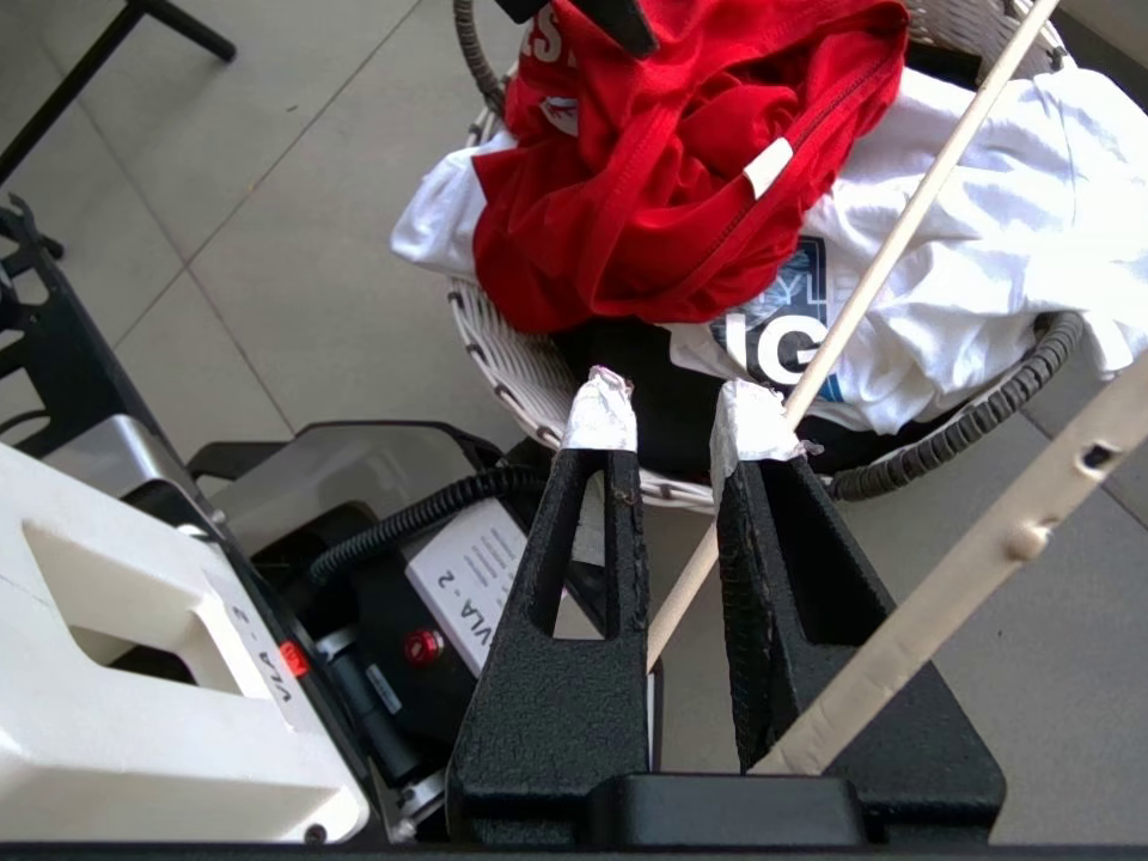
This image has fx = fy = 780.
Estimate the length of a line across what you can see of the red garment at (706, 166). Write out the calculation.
Physical size ≈ 19.6 cm
Edges: (475, 166), (840, 166)
Apparent size = 840 - 475 = 365 px
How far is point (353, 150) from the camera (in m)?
0.984
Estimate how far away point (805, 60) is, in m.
0.410
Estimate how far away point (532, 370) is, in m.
0.521
